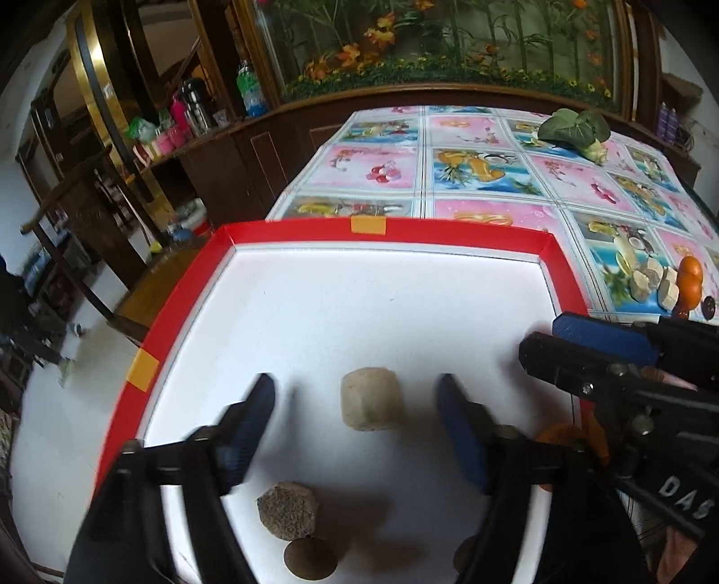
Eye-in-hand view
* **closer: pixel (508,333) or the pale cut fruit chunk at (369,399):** The pale cut fruit chunk at (369,399).
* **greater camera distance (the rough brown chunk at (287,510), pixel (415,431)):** Pixel (415,431).
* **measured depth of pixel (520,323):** 14.0 cm.
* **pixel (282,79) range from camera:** 95.2 cm.
